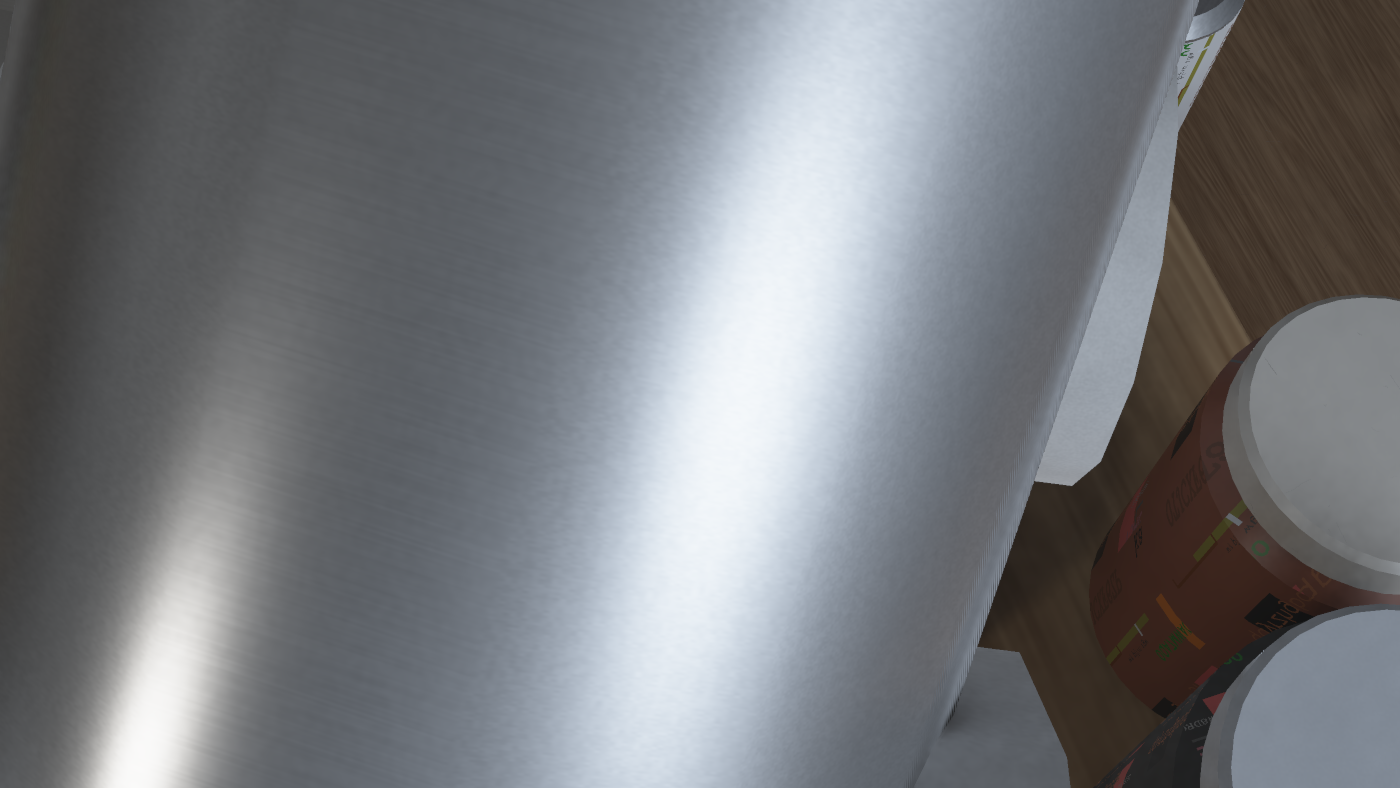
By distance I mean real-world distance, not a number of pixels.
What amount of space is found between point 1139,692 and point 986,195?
0.41 meters

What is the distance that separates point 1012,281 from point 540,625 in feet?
0.12

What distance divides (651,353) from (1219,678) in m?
0.29

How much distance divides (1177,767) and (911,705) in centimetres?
25.1

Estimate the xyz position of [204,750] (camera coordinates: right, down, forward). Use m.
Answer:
(-0.030, 0.022, 0.103)

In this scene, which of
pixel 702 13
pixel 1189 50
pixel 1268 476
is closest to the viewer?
pixel 702 13

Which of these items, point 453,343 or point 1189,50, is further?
point 1189,50

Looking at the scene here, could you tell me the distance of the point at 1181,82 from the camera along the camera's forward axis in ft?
1.50

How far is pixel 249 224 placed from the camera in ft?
0.32

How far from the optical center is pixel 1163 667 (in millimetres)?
463

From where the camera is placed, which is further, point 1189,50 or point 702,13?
point 1189,50

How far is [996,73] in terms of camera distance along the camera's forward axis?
9.9 cm

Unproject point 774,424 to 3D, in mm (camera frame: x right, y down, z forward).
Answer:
(4, 2, 100)

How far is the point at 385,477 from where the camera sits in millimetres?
98

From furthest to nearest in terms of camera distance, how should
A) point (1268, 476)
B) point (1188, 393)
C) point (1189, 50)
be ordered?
point (1188, 393)
point (1189, 50)
point (1268, 476)

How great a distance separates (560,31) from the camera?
9.2 cm

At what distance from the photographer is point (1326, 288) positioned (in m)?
1.44

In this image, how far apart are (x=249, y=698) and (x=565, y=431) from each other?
26 millimetres

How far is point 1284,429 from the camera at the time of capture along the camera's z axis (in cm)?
38.8

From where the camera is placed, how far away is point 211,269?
0.10 metres

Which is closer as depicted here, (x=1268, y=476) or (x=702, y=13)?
(x=702, y=13)

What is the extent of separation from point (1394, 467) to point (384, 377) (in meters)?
0.34

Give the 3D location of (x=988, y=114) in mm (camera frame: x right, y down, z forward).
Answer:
(17, -16, 100)
